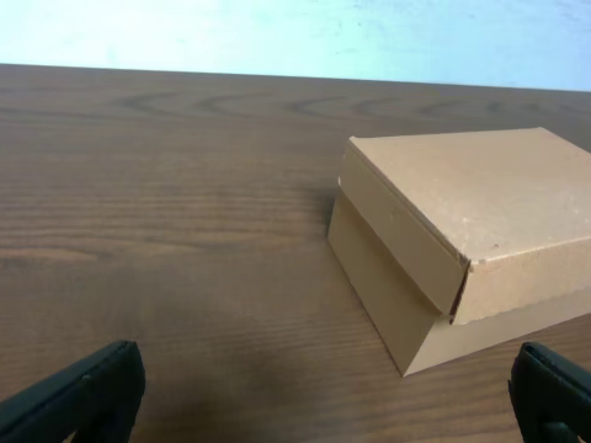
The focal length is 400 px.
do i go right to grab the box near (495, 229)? Yes.
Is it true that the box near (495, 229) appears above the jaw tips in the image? Yes.
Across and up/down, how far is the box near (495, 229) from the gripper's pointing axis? Right 8.9 cm / down 2.2 cm.
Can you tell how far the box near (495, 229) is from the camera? Around 20.7 cm.
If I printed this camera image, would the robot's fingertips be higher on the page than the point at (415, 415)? Yes.
